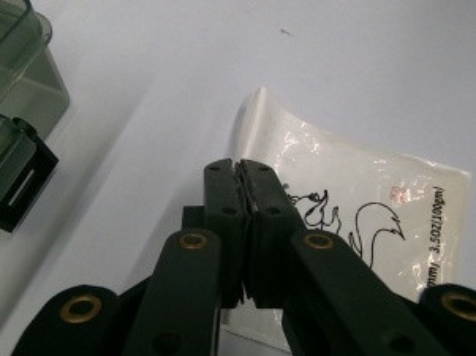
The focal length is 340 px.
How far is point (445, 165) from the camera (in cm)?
13.1
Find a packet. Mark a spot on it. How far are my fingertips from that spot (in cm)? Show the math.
Where the fingertips would meet: at (244, 196), depth ≈ 11.2 cm
Packet: at (381, 196), depth ≈ 12.4 cm
Ahead = object depth − fingertip depth = 12.4 − 11.2 = 1.2 cm
Right of the fingertips ≈ 5.1 cm
Down from the fingertips ≈ 0.1 cm
Distance = √(ahead² + right² + down²) = √(1.2² + 5.1² + 0.1²) = 5.2 cm
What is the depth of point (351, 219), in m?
0.119
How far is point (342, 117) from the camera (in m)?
0.134
